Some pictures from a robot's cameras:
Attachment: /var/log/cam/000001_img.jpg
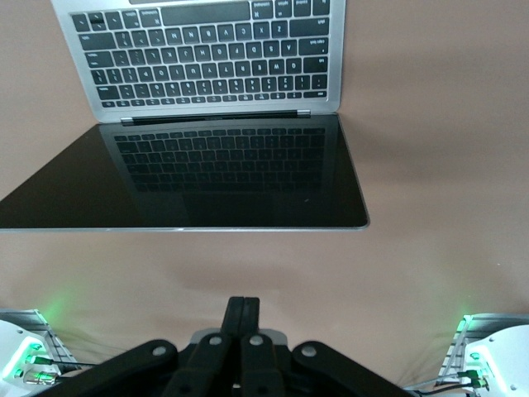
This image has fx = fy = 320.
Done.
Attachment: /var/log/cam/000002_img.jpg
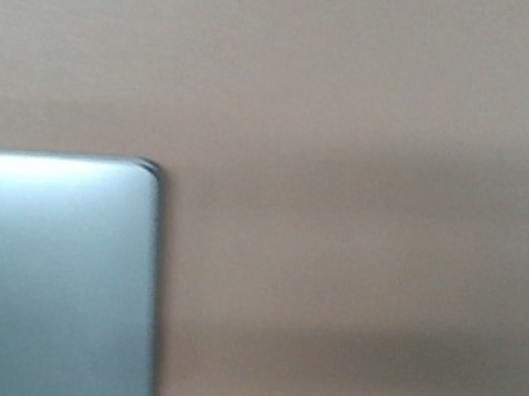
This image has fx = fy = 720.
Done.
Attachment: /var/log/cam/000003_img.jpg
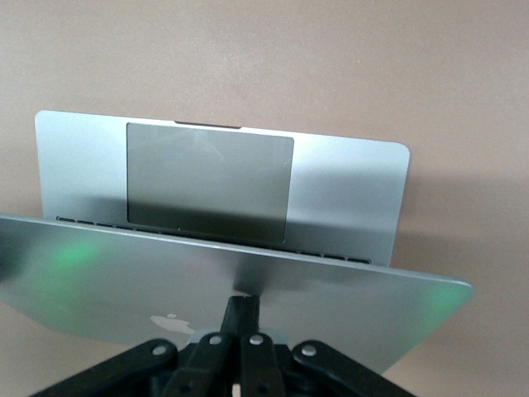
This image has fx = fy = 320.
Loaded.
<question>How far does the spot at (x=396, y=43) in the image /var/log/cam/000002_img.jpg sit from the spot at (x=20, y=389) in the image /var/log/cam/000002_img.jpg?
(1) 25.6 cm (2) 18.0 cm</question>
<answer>1</answer>
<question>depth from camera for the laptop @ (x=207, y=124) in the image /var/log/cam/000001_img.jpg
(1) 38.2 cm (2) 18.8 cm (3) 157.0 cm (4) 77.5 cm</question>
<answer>1</answer>
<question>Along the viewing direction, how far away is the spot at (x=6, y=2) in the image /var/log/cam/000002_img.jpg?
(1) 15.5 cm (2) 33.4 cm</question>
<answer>2</answer>
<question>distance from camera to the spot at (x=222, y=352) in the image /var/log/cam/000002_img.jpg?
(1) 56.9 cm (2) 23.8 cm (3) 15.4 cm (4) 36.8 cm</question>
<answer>4</answer>
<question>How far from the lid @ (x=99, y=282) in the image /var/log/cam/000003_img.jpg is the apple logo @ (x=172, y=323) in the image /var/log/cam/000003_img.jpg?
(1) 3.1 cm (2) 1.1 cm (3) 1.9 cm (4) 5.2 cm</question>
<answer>4</answer>
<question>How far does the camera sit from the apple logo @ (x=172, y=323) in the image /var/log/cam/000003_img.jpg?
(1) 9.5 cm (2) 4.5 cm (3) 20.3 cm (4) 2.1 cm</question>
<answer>3</answer>
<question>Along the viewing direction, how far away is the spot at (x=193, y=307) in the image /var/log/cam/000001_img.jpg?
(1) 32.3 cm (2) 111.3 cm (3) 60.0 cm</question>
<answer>3</answer>
